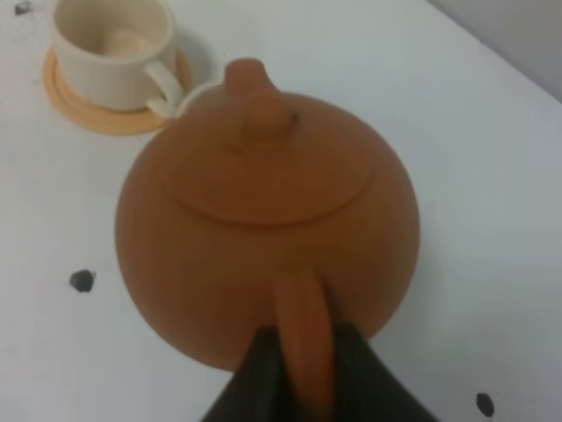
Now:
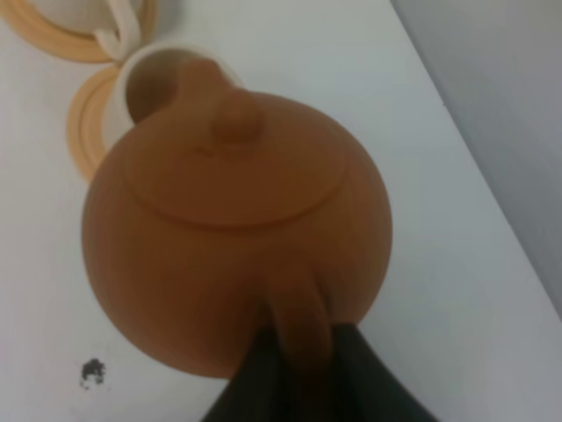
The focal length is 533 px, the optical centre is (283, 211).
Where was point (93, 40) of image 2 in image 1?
[147, 111]
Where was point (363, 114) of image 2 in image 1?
[405, 84]
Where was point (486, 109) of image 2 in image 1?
[529, 34]
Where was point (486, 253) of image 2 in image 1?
out of view
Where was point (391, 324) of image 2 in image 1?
[507, 268]
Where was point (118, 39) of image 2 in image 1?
[165, 100]
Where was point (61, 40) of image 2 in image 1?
[122, 121]
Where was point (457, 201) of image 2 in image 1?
[533, 130]
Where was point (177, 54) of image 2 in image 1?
[217, 92]
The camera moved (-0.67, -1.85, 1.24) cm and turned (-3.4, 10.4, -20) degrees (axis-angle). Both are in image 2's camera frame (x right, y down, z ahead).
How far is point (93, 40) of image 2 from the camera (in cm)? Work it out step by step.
In image 1: (147, 111)
Lens distortion: small
Corrected for the turn = (147, 111) rotated by (3.4, -10.4, 20) degrees = (89, 10)
Shift in y = 10 − 40 = -30 px
Pixels from centre = 10 − 211 = -201 px
Depth = (focal length × move down − pixels from centre × move ahead) ÷ shift = (533 × (-1.85) − (-201) × 1.24) ÷ (-30) = (-986.05 − (-249.24)) ÷ (-30) = -736.81 ÷ (-30) = 24.6 cm
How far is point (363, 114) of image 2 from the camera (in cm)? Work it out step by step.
In image 1: (405, 84)
Lens distortion: small
Corrected for the turn = (405, 84) rotated by (3.4, -10.4, 20) degrees = (350, 87)
Shift in y = 87 − 114 = -27 px
Pixels from centre = 87 − 211 = -124 px
Depth = (focal length × move down − pixels from centre × move ahead) ÷ shift = (533 × (-1.85) − (-124) × 1.24) ÷ (-27) = (-986.05 − (-153.76)) ÷ (-27) = -832.29 ÷ (-27) = 30.8 cm
